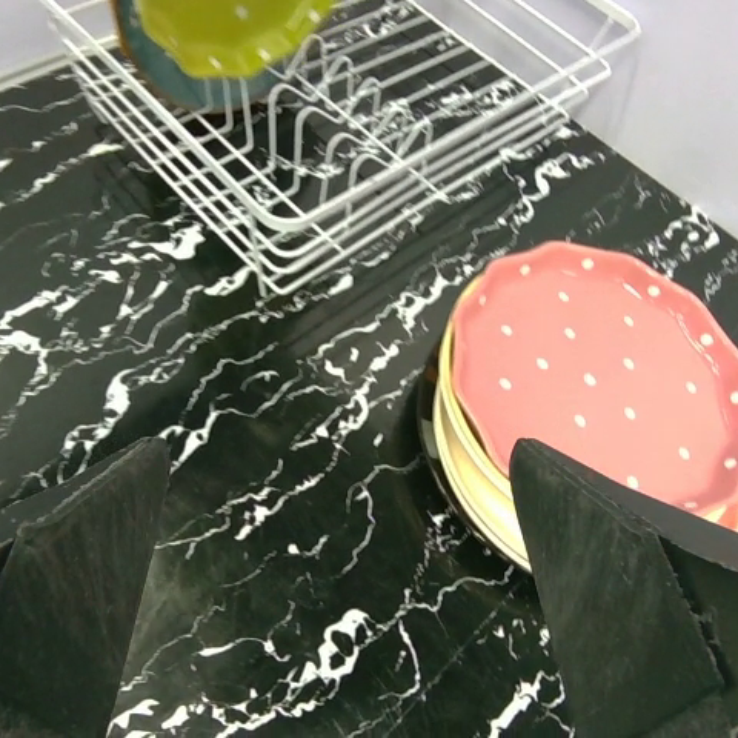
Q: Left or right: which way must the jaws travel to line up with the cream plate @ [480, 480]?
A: right
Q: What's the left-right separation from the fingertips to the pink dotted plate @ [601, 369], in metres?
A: right: 0.166 meters
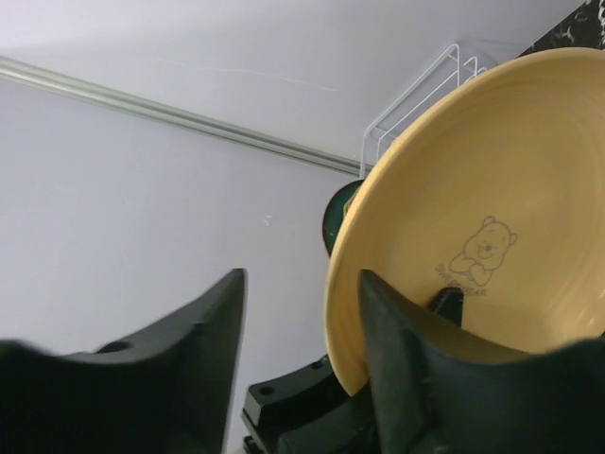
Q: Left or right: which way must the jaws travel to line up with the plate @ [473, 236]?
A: right
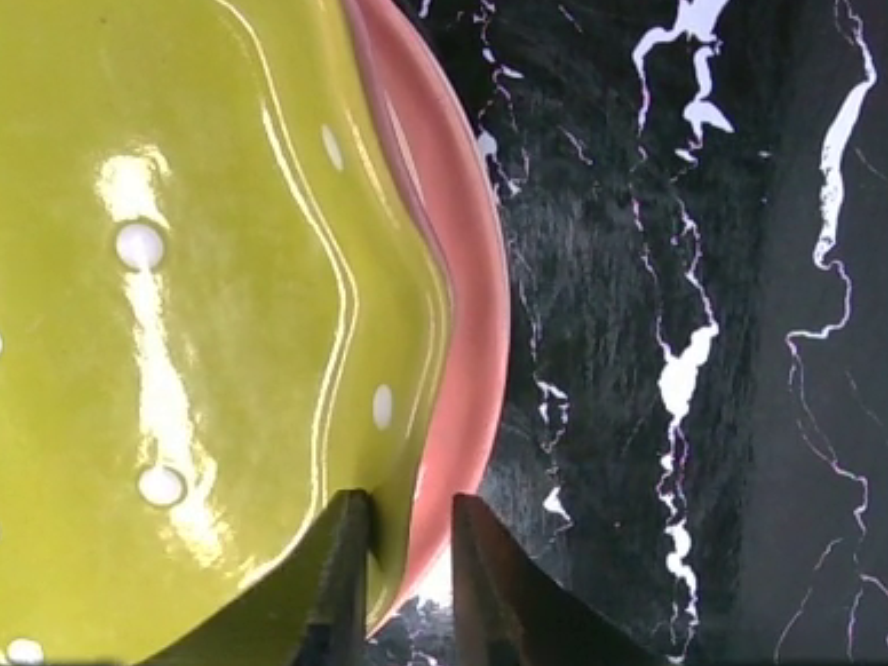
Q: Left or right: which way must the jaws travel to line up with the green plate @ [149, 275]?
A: left
